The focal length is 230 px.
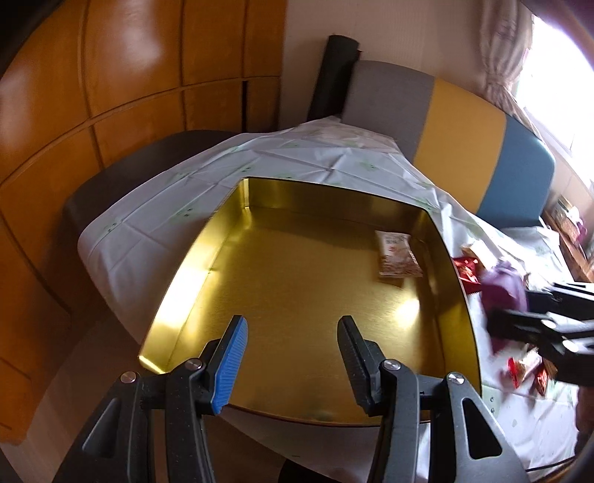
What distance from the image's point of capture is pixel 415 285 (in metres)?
0.25

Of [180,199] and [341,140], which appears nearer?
[180,199]

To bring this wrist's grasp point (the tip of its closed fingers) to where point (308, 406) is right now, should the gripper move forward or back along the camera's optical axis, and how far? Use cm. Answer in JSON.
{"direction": "forward", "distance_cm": 3.0}

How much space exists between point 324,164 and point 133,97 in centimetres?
65.8

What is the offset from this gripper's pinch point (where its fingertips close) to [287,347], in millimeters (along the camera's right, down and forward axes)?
(-4, 44, 66)

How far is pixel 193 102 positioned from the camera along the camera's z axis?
69.6cm

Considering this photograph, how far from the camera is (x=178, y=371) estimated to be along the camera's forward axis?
6.9 cm

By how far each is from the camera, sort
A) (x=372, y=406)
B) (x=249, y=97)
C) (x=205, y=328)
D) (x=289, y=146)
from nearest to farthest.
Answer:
(x=372, y=406)
(x=205, y=328)
(x=289, y=146)
(x=249, y=97)

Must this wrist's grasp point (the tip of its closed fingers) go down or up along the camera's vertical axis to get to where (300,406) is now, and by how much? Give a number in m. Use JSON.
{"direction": "down", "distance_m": 0.086}

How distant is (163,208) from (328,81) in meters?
1.02

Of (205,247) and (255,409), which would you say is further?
(205,247)

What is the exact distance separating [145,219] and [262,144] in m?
0.35

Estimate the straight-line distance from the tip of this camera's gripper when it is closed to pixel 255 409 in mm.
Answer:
95

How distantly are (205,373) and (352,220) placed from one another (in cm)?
29.4

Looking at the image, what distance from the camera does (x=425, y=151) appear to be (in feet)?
2.55

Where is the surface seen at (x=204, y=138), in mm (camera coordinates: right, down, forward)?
(-267, -373, 594)

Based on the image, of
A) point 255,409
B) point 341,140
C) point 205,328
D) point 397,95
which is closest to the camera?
point 255,409

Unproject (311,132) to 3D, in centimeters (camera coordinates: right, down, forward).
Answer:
(6.3, -40.5, 64.9)

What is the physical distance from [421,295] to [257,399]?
8.41 inches

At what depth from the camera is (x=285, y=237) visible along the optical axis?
0.29 metres

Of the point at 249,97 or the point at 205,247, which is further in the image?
the point at 249,97

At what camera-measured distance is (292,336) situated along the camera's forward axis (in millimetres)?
204

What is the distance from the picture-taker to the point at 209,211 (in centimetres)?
32.9

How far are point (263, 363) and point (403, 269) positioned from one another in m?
0.18

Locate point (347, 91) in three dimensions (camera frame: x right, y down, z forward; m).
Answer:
(0.256, -0.771, 0.818)

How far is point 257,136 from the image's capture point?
578 mm

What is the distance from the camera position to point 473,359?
5.41 inches
